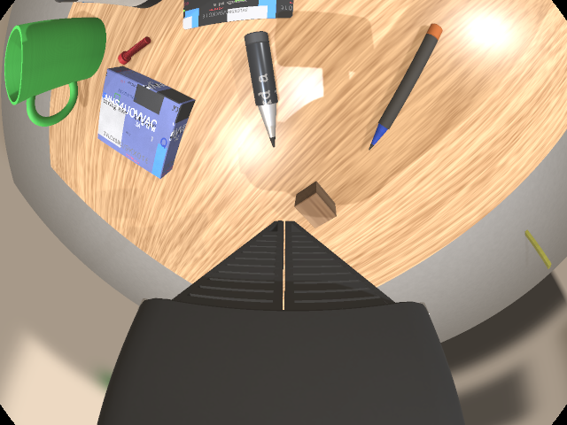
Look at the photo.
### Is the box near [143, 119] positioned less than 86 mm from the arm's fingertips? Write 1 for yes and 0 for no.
0

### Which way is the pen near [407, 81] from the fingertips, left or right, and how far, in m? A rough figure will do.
Right: 0.09 m.

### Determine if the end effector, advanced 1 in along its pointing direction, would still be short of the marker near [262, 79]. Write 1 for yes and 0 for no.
1

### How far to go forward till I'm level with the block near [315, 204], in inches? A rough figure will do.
2 in.

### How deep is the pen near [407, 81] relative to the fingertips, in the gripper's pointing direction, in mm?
54 mm.

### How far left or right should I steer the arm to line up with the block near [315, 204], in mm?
Right: 25 mm.

